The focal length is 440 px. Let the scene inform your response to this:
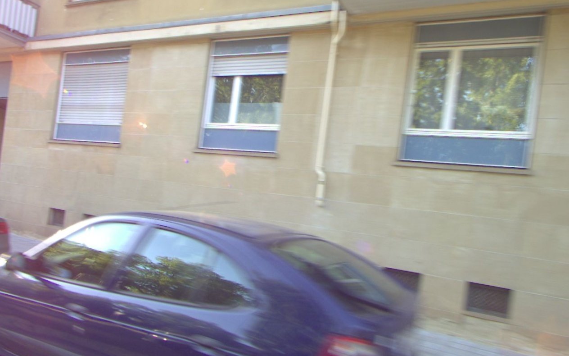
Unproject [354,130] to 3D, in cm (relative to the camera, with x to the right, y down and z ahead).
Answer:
(114, -72, 732)

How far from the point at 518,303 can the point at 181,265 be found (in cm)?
455

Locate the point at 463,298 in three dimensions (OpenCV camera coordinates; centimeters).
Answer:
(255, 165, 626)

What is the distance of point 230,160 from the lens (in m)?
8.32

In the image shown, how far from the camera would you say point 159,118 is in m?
9.29

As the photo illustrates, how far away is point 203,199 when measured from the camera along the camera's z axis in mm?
8516

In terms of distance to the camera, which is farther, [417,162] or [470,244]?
[417,162]

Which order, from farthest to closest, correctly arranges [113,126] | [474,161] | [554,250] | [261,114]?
1. [113,126]
2. [261,114]
3. [474,161]
4. [554,250]

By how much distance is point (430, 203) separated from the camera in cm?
664

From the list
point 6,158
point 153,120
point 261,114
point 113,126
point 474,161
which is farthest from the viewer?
point 6,158

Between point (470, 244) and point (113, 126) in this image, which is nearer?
point (470, 244)

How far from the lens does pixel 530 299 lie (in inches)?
232

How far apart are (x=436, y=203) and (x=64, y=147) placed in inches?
335

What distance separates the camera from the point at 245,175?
8158 millimetres

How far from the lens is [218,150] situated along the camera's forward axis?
8669mm

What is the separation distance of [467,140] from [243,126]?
3975mm

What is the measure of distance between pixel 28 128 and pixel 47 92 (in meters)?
1.05

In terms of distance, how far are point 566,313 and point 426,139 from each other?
2940 millimetres

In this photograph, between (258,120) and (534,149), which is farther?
(258,120)

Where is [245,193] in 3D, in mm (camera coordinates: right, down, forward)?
(-714, 288, 8095)

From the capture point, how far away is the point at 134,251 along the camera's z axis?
2780 mm

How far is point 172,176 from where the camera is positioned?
8941 millimetres

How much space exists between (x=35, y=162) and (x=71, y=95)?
1860mm
